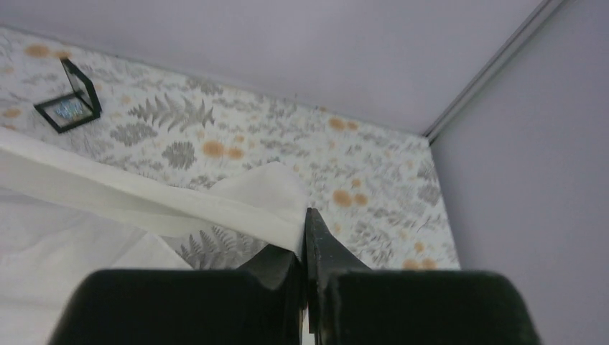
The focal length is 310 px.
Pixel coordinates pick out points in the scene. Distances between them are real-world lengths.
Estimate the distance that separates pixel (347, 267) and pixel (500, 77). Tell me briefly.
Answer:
I get 701 millimeters.
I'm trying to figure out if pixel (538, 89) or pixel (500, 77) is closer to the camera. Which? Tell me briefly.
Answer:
The nearer one is pixel (538, 89).
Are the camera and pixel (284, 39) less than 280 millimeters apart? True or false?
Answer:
False
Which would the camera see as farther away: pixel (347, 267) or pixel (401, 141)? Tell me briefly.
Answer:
My answer is pixel (401, 141).
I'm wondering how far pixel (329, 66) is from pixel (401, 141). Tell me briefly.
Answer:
256 millimeters
